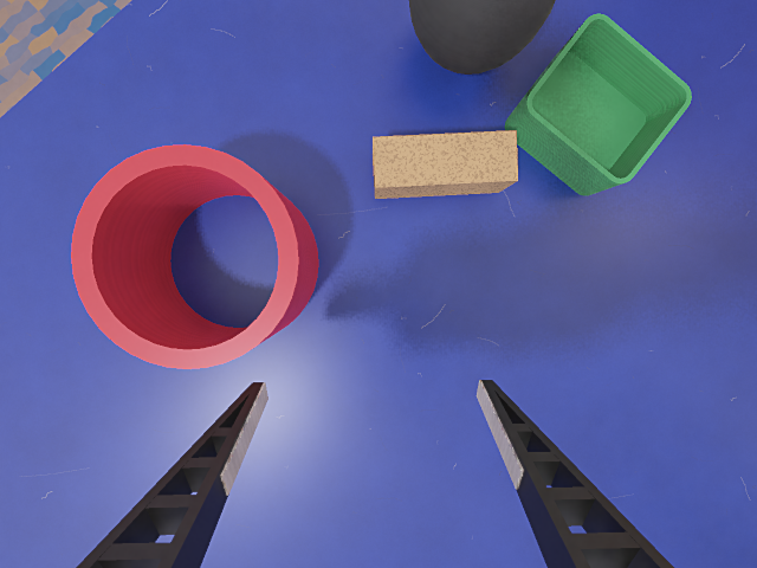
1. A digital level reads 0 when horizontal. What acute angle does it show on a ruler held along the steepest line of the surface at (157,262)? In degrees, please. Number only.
90
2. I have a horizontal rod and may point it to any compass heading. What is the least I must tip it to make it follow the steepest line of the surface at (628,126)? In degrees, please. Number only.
0
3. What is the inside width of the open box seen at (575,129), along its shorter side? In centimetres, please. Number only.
5.5
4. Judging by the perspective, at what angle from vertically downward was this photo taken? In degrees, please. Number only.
3
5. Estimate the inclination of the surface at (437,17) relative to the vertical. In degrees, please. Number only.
14
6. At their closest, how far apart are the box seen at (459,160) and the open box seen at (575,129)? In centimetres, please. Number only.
1.0
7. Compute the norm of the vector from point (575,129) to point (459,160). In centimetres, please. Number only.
8.1
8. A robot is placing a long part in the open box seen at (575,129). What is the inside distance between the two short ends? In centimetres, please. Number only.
6.2
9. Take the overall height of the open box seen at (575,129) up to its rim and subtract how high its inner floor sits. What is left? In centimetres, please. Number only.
2.2
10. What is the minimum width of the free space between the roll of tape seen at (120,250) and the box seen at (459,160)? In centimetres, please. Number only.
4.0
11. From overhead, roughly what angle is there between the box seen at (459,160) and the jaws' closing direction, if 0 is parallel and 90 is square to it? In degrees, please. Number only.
3
